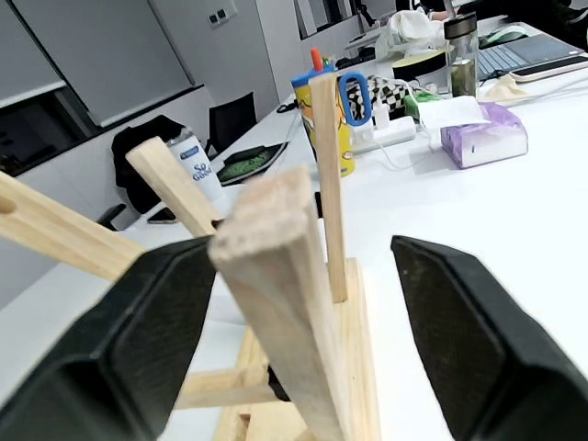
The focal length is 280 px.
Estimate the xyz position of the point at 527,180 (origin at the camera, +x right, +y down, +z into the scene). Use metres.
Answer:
(0.318, -0.072, 0.388)

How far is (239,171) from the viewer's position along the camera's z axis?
89.1cm

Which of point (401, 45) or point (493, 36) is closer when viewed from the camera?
point (493, 36)

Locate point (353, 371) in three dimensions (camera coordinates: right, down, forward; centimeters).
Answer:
(4.7, 12.2, 24.5)

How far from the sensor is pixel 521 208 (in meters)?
0.351

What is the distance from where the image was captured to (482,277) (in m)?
0.064

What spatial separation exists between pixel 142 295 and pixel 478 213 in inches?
16.30

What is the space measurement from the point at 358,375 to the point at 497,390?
0.691ft

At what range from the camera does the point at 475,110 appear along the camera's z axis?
1.511 feet

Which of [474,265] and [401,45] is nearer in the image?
[474,265]

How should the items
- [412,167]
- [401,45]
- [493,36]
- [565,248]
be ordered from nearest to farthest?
[565,248], [412,167], [493,36], [401,45]

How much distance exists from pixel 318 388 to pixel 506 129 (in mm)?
496

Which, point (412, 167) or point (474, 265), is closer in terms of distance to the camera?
point (474, 265)

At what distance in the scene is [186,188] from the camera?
7.24 inches

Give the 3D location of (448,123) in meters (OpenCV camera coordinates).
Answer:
(0.242, -0.177, 0.454)

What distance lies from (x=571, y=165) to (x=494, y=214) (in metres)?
0.144

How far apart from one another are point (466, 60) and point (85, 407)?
80.2 cm

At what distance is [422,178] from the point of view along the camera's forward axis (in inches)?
19.32

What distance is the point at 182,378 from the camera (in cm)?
7.4

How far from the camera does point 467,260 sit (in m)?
0.070

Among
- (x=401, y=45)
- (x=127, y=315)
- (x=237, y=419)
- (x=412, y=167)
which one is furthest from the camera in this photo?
(x=401, y=45)

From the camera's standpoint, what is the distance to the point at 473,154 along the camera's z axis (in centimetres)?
45.1

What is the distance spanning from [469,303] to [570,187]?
16.78 inches
